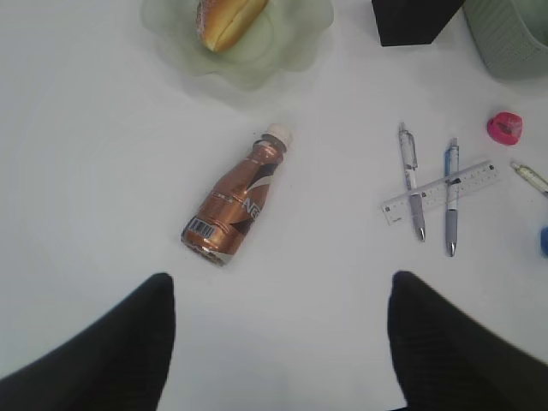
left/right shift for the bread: Left by 6 cm.
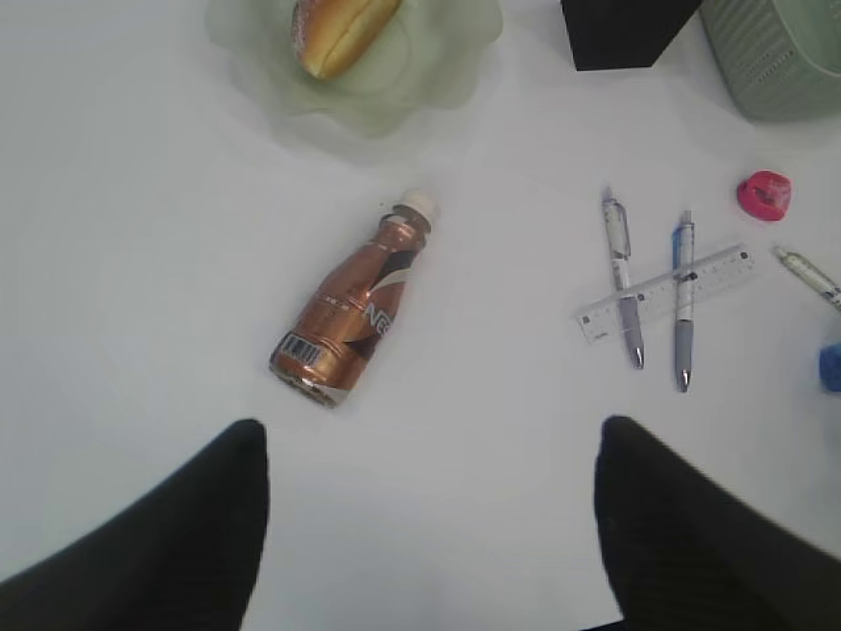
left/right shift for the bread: Left by 7 cm.
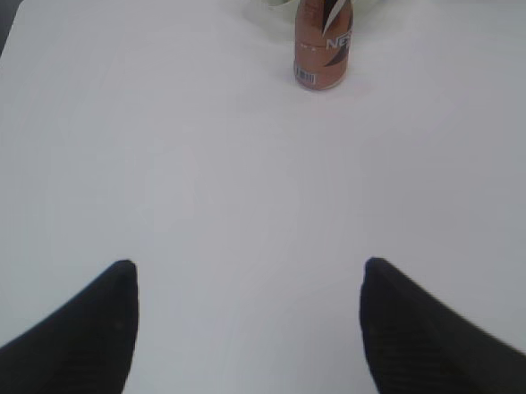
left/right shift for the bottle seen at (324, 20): Right by 7 cm.
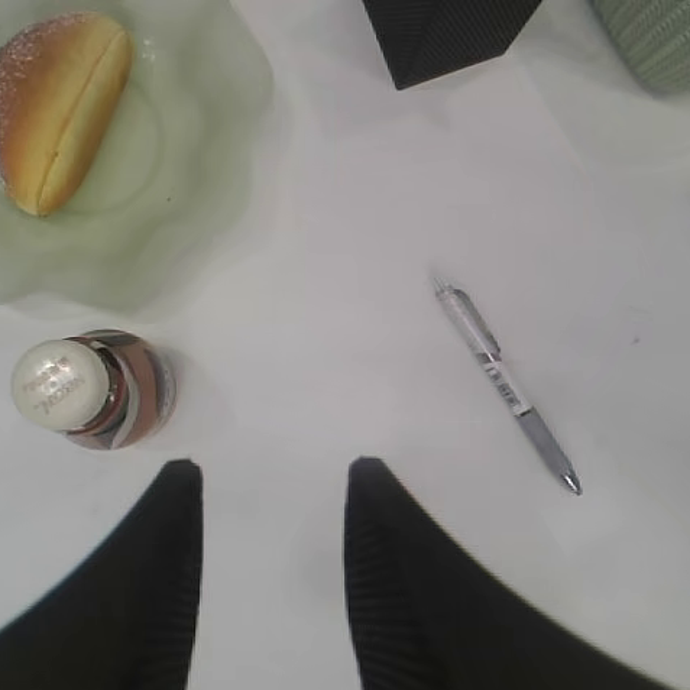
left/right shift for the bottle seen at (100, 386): Left by 6 cm.
